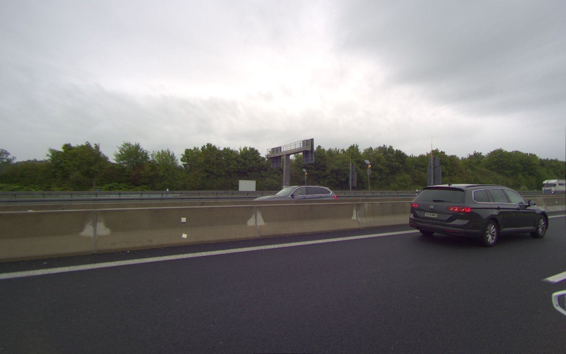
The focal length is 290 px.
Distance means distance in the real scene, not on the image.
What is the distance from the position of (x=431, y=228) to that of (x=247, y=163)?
6226 cm

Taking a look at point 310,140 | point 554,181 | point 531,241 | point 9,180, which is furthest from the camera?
point 554,181

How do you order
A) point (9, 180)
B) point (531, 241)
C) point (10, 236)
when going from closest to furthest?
point (10, 236), point (531, 241), point (9, 180)

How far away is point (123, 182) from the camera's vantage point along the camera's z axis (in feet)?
202

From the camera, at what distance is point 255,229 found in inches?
294

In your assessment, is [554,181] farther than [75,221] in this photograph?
Yes

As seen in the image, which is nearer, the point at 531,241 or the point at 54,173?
the point at 531,241

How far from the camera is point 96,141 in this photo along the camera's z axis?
45.9m

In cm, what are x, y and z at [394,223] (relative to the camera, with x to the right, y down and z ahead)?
(268, 104, 710)

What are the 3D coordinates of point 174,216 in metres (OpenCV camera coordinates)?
(-2.51, 0.82, 6.60)

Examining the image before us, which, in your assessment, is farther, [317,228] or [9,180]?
[9,180]

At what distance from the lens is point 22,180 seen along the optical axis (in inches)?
2299

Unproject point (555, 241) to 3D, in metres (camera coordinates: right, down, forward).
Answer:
(6.98, 1.54, 7.50)

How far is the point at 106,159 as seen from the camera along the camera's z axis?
150 feet

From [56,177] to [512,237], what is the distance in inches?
2979

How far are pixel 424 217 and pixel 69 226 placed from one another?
24.2 ft

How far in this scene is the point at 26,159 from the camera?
67.3m

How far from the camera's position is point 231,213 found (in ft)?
23.6

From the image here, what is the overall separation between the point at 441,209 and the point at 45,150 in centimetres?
7762

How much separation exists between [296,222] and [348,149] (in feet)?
233

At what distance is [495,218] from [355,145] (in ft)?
241

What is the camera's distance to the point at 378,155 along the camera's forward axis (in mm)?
78003

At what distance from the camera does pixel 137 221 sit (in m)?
6.19
